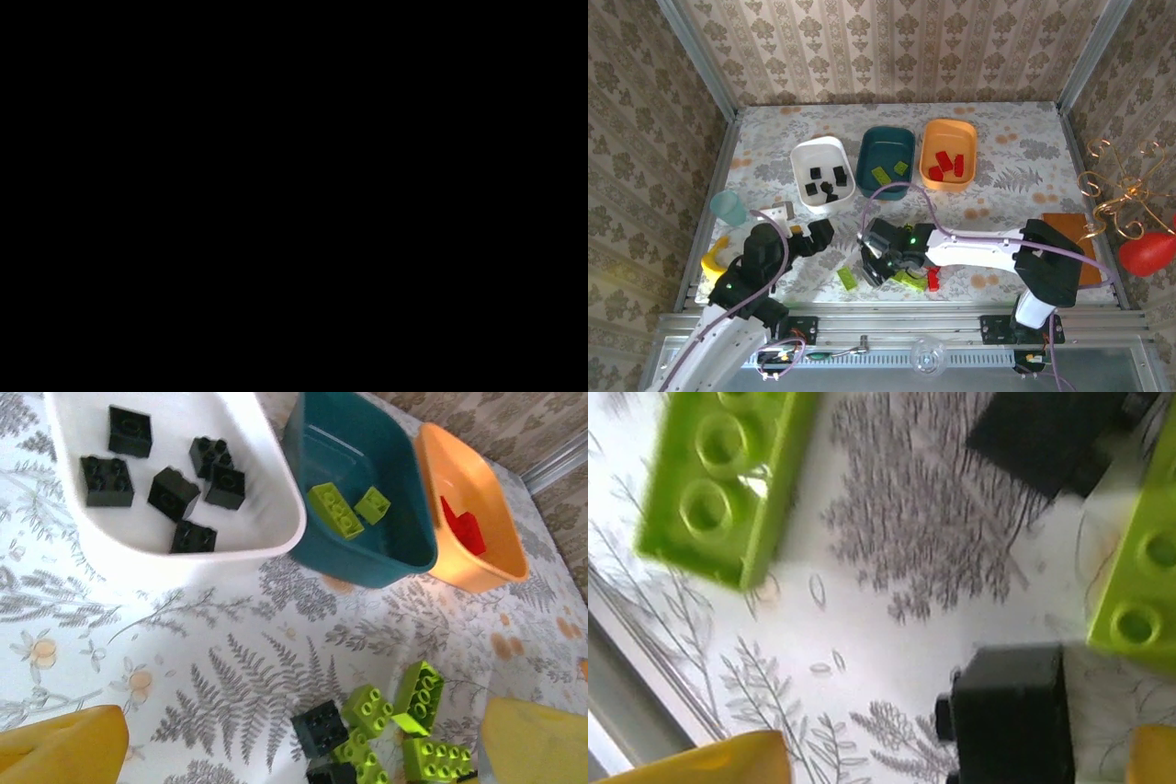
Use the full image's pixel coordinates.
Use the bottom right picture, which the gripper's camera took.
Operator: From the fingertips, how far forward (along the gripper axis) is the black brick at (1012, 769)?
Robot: Moving straight along its axis, the tool tip reaches the level of the black brick at (1012, 769) after 0.9 cm.
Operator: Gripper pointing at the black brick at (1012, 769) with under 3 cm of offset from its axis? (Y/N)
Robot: Y.
